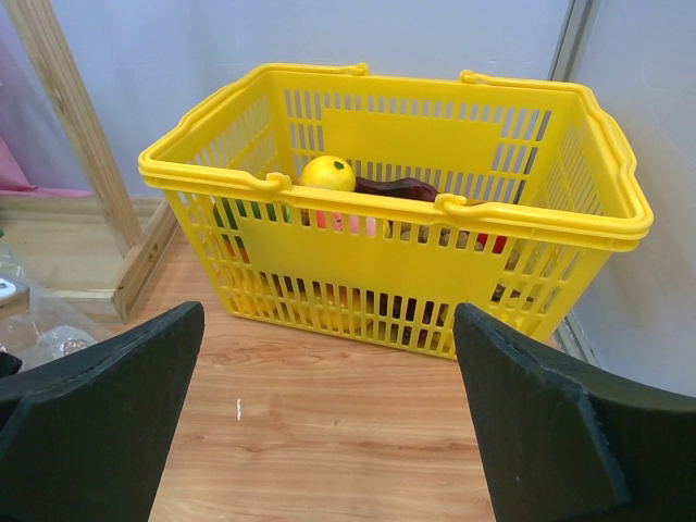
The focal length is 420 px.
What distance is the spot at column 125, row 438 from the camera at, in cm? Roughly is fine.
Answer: ~10 centimeters
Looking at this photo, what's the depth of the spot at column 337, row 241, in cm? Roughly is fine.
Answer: ~41 centimeters
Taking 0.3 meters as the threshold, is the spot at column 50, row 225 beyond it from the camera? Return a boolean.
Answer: True
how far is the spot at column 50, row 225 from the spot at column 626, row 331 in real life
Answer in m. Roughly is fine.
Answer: ~0.89 meters
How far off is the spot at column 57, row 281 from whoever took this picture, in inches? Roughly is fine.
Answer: ~24 inches
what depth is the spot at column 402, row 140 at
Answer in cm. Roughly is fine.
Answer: ~62 centimeters
